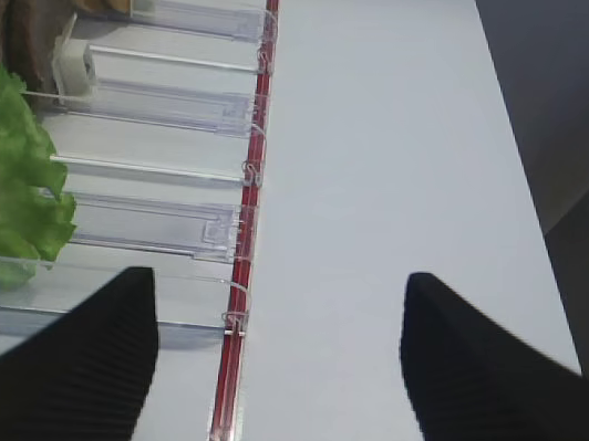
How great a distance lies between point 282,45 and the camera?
454 mm

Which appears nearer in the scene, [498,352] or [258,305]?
[498,352]

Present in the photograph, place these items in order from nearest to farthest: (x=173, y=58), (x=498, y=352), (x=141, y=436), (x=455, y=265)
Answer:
(x=498, y=352) → (x=141, y=436) → (x=455, y=265) → (x=173, y=58)

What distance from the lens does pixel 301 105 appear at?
41.5 cm

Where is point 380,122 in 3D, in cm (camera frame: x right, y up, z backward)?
(6.7, 7.7, -41.7)

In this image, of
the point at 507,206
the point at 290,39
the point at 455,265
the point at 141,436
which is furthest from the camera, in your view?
the point at 290,39

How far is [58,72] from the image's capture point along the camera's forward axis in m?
0.35

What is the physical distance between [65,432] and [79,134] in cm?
32.5

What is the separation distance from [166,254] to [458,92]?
0.28 metres

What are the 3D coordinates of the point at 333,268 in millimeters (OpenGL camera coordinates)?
(24, -29, -336)

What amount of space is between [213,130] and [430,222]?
166mm

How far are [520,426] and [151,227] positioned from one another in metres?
0.29

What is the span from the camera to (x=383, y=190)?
0.38 meters

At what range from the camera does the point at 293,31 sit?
1.533 feet

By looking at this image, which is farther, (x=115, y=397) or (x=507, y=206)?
(x=507, y=206)

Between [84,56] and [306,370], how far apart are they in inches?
9.75

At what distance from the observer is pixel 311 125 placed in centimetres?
40.4

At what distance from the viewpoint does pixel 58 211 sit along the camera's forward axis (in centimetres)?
25.8

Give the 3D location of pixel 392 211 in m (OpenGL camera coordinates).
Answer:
(0.067, 0.006, -0.368)

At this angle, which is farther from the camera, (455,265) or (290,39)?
(290,39)

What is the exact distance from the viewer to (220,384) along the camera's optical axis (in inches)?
11.28

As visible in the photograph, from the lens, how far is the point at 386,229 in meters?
0.36
